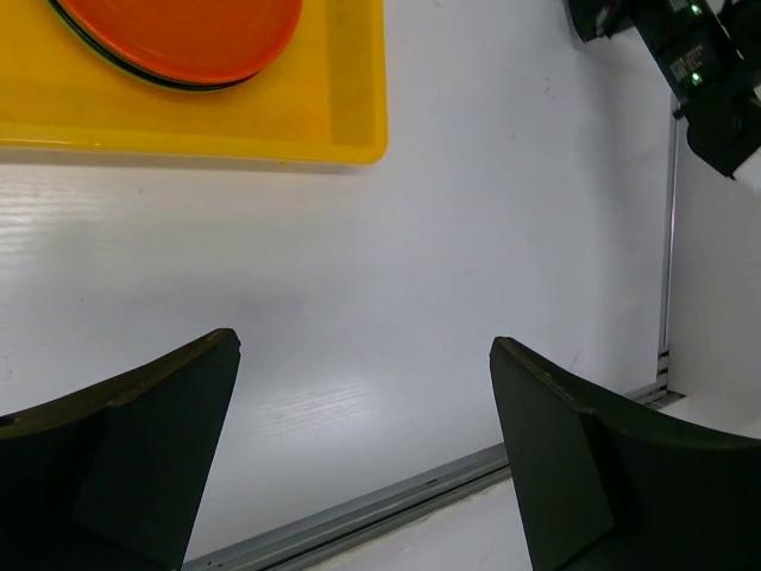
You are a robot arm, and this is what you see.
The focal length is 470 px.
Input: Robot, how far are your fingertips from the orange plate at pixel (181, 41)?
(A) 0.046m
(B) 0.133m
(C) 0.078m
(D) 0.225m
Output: D
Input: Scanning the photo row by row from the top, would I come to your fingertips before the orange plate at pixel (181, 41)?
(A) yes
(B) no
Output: B
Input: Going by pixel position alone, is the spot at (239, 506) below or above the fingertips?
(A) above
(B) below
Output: B
